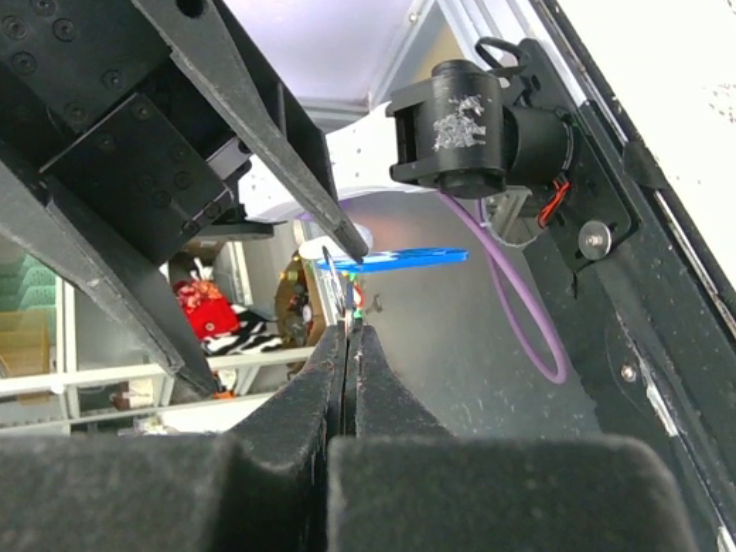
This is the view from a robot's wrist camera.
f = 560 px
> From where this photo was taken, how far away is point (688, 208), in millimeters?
356 millimeters or so.
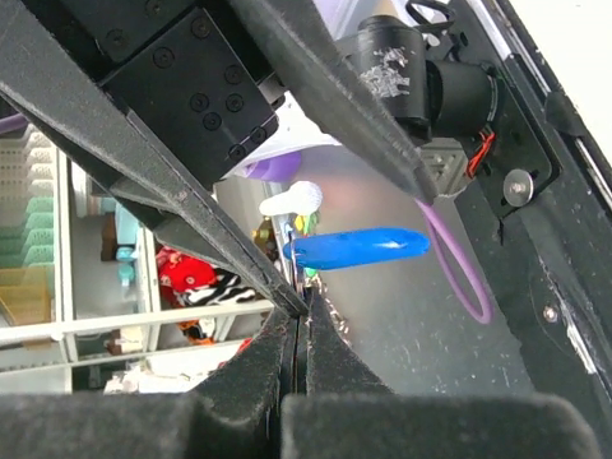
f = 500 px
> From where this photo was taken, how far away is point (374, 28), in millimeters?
350 millimeters or so.
